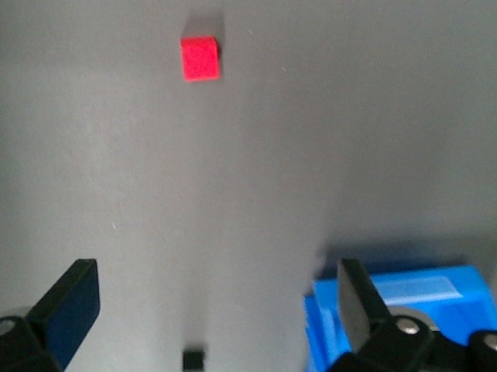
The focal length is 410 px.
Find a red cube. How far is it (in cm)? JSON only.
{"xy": [199, 62], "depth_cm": 40.6}
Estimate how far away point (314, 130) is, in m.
0.50
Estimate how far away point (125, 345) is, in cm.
62.9
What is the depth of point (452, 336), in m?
0.64
